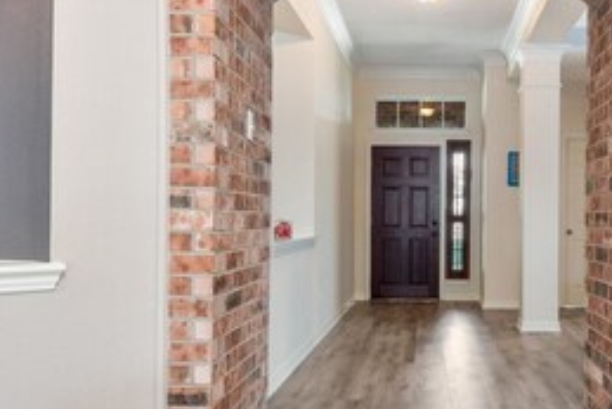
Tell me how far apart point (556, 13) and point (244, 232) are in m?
3.35

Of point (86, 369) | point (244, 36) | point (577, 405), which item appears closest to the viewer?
point (86, 369)

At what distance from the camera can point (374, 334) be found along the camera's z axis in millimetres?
5894

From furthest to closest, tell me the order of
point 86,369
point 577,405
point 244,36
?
point 577,405, point 244,36, point 86,369

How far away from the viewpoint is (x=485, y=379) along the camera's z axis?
4132mm

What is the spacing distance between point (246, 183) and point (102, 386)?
0.90 m

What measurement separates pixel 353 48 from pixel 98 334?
17.5 feet

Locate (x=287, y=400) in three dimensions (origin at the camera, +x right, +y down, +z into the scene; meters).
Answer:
(-0.07, 1.03, 3.77)

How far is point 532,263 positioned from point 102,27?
4646 millimetres

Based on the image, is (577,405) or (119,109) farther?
(577,405)

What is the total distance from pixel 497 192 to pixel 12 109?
595 cm

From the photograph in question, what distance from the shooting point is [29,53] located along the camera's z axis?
236 cm

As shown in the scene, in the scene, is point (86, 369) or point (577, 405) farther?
point (577, 405)

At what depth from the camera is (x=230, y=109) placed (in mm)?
2589

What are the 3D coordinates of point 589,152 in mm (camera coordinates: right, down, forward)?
(1215, -223, 2866)

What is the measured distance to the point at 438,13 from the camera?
5776mm

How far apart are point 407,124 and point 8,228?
254 inches

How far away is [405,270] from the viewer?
329 inches

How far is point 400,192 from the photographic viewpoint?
27.4ft

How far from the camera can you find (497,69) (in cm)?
731

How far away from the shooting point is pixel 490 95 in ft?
23.9

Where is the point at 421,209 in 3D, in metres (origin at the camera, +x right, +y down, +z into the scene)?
(1.42, 0.06, 8.32)
